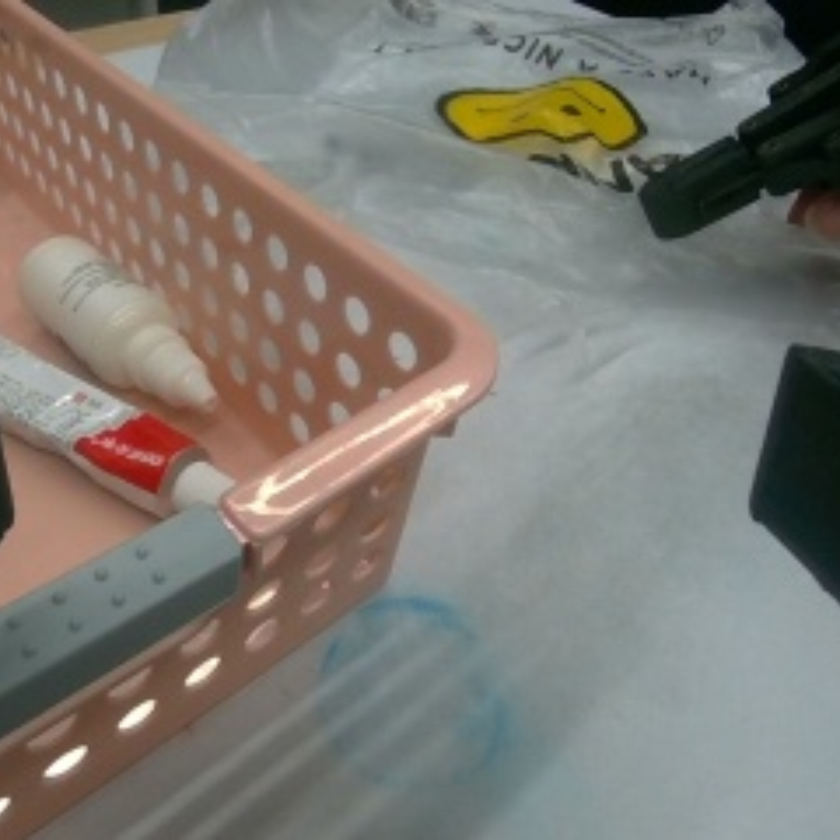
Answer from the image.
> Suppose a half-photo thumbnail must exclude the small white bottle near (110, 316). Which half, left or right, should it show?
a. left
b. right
b.
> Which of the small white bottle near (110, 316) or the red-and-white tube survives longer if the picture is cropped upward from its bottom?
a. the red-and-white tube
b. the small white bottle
b.
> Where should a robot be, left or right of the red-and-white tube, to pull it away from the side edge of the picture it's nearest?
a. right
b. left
a.
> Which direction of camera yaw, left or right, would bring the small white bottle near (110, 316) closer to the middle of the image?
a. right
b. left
b.
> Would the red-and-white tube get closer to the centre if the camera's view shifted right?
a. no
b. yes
a.
